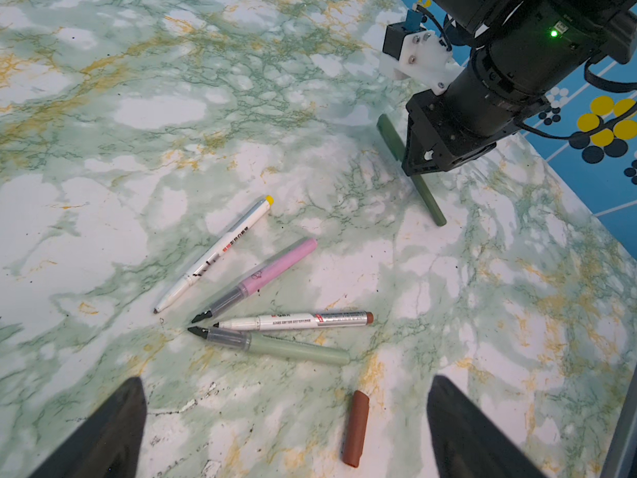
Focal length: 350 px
What's the range from the camera to the surface at (411,322)? Report lengths in m. Answer in JSON.
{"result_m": 0.330}
How far is the brown cap located at (355,430) from where the picture was taken? Report lengths in m. Answer in JSON.
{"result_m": 0.258}
What's the front-to-back distance from the surface at (235,256) to the surface at (389,271), relative to the camera? Report lengths in m. Answer in JSON.
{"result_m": 0.067}
Less than 0.1 metres between the lens and the surface at (119,242)? Answer in JSON.
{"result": false}
Depth ordering question: the surface at (597,357) in front of the surface at (77,468) relative to the camera? Answer in JSON.
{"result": false}
Let me know the depth of the surface at (308,270). Report lengths in m. Answer in JSON.
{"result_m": 0.302}
